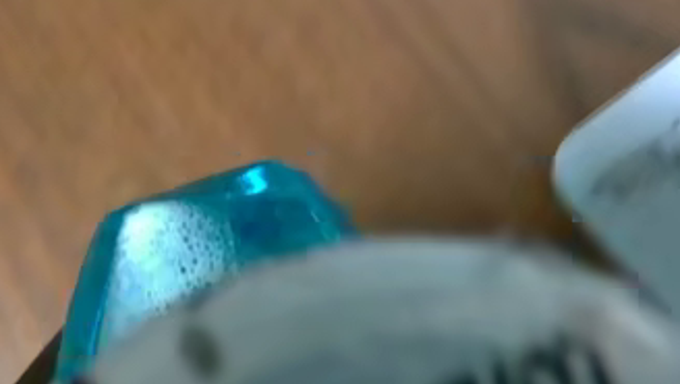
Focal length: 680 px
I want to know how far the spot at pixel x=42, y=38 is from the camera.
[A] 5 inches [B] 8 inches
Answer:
[B]
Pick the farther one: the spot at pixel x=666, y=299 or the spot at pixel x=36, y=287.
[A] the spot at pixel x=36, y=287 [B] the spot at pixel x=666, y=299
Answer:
[B]
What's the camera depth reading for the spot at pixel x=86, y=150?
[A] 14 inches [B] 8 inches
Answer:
[B]
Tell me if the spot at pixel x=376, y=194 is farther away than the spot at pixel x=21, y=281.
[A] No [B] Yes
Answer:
[B]
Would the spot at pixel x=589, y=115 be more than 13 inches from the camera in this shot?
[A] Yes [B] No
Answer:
[B]
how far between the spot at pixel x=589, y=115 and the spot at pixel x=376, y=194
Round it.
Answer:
3 inches
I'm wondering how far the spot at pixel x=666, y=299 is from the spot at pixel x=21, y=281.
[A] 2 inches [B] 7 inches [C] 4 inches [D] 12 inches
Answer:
[B]
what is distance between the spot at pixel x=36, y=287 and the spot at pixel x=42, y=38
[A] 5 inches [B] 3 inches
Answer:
[B]
